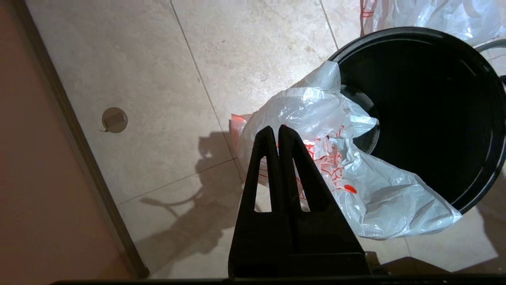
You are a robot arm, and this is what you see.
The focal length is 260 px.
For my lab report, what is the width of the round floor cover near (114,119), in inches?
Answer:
2.4 in
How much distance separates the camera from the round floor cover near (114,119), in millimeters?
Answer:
584 mm, roughly.
